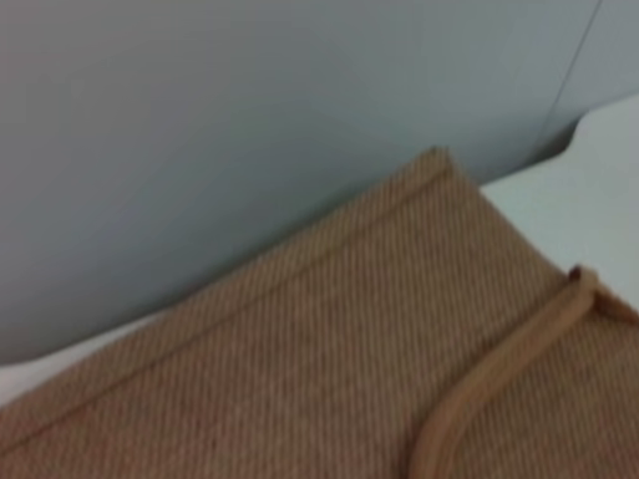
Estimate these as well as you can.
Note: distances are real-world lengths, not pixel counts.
[request] dist pixel column 434, row 326 to pixel column 212, row 357? A rough figure will do.
[reply] 0.08 m
[request] Could you check if the handle @ column 491, row 390 is closer to the camera than 0.47 m?
[reply] Yes
[request] Measure the handle @ column 491, row 390 to pixel column 411, row 95, straight line. A rough figure will do.
[reply] 0.15 m
